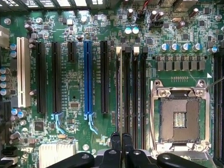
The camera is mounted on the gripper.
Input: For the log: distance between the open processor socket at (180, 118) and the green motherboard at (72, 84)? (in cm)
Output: 14.4cm
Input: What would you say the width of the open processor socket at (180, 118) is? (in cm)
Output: 7.7cm
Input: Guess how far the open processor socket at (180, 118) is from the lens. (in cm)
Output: 21.4cm
